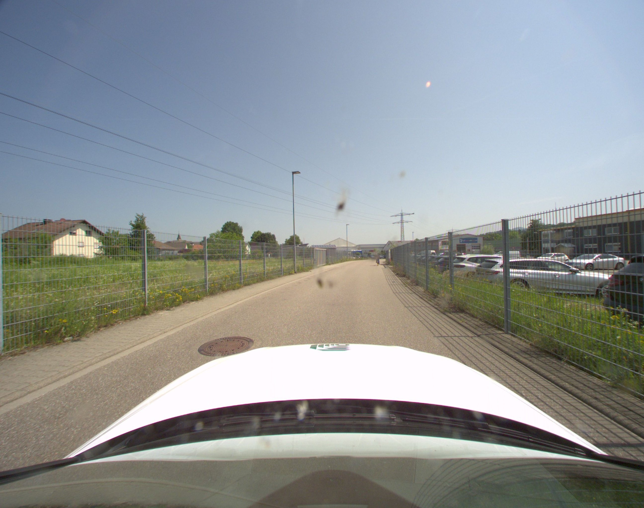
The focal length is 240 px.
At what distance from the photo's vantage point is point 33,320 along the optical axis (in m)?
4.26

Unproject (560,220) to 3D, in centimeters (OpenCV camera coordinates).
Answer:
(314, -43, 323)

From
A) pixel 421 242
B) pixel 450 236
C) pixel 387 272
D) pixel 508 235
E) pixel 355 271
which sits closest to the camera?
pixel 508 235

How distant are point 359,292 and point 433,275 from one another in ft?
9.05

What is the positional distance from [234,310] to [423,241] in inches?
295

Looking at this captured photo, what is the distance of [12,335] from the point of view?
365cm

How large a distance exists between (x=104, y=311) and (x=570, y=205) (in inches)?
330

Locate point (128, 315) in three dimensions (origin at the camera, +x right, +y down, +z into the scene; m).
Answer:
(-4.56, 1.44, 5.55)

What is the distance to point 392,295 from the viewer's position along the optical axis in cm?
871

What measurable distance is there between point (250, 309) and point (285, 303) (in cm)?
111

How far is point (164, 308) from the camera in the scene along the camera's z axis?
6385mm

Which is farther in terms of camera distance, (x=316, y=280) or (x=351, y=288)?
(x=316, y=280)

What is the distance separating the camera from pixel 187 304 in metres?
7.06

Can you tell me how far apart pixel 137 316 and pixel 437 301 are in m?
7.75

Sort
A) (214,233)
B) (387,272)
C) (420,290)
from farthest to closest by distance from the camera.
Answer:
(214,233) → (387,272) → (420,290)

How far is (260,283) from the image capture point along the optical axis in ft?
38.7

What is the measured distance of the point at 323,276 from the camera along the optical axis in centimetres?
1571

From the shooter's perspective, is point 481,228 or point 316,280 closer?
point 481,228

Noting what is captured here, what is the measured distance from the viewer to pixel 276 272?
15.3 meters

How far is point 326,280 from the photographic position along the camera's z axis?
13739 mm

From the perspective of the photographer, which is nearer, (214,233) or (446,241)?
(446,241)

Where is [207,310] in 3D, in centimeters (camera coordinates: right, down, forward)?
(-320, 154, 651)

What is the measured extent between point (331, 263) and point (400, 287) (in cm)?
2118
